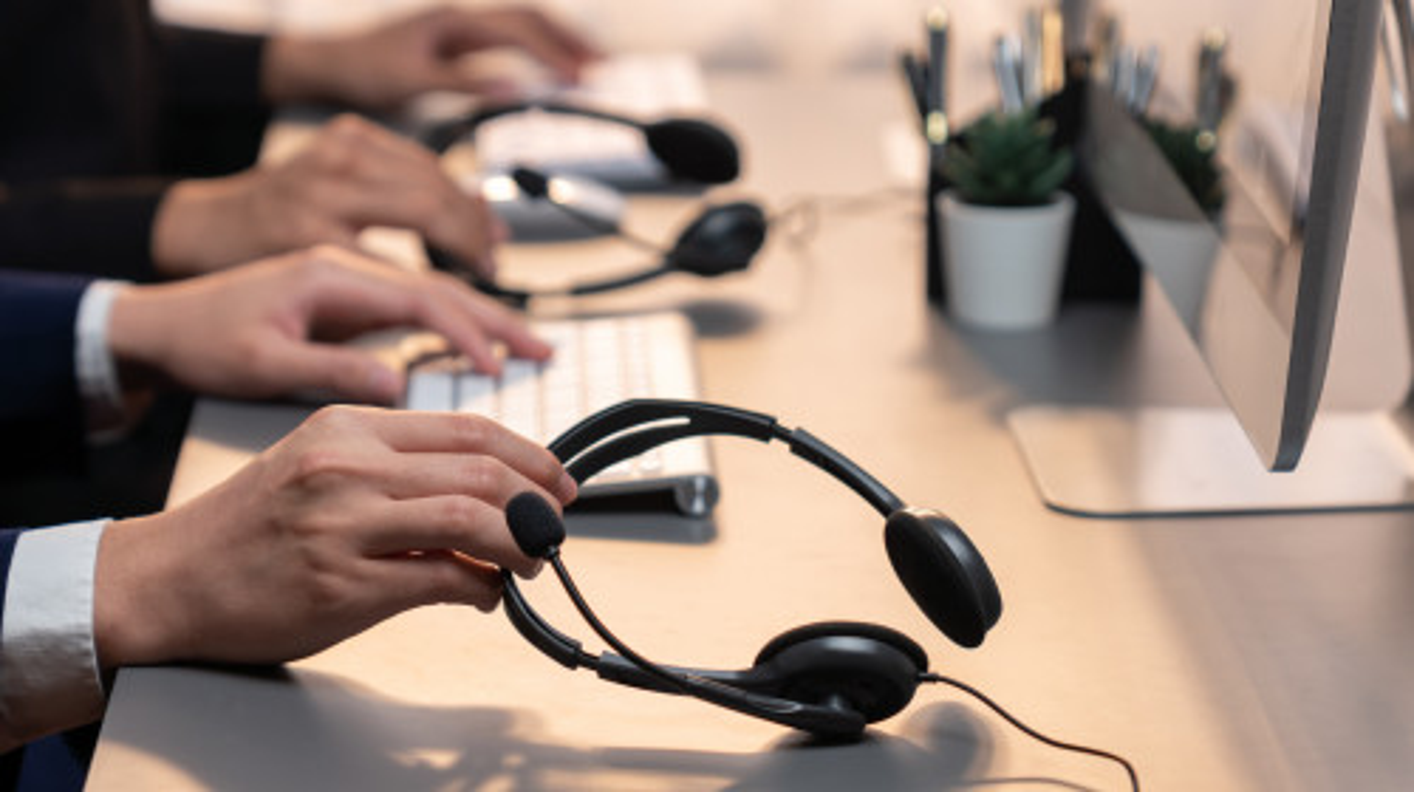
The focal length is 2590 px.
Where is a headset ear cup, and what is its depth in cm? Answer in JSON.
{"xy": [844, 668], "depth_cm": 89.2}
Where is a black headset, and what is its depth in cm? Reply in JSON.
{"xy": [804, 654], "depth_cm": 89.8}
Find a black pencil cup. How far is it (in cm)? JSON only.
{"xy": [1090, 230], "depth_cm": 128.6}
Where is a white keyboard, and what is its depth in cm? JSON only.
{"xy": [586, 391], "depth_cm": 113.4}
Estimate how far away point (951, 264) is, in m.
1.267
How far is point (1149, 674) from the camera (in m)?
0.941
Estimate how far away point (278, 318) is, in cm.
115.7
